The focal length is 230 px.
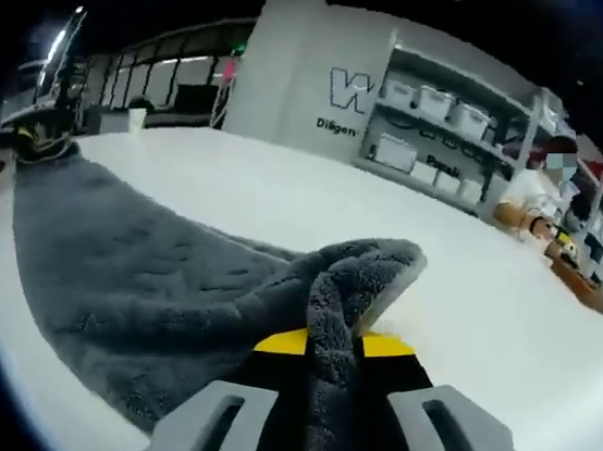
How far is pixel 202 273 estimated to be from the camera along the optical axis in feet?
0.500

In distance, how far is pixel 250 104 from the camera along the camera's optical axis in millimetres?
2365

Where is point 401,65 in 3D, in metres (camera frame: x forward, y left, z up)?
(1.769, -0.957, 1.642)

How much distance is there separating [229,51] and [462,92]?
3340 mm

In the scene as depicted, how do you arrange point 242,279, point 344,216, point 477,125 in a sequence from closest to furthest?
point 242,279 → point 344,216 → point 477,125

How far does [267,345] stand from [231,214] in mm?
186

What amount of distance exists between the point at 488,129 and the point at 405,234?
2.654 metres

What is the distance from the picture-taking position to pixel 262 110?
93.29 inches

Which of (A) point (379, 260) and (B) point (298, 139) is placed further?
(B) point (298, 139)

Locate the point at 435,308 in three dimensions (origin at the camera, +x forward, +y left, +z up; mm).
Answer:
(180, -124, -79)

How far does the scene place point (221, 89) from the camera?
7.362ft

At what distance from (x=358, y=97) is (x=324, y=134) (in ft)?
1.882

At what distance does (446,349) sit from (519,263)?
0.513 m

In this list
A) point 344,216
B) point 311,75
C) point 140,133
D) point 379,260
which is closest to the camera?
point 379,260

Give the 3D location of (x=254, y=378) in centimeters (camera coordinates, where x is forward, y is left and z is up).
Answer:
(6.5, 1.8, -5.2)

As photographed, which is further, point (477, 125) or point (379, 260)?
point (477, 125)

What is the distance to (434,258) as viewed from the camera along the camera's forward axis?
28.2 centimetres

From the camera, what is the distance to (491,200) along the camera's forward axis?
1.058 metres

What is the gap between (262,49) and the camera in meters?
2.086

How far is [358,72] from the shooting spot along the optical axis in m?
2.087

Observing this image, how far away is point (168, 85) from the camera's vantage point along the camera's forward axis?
3187 mm

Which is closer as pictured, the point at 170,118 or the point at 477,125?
the point at 477,125

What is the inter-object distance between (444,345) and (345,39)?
9.537ft
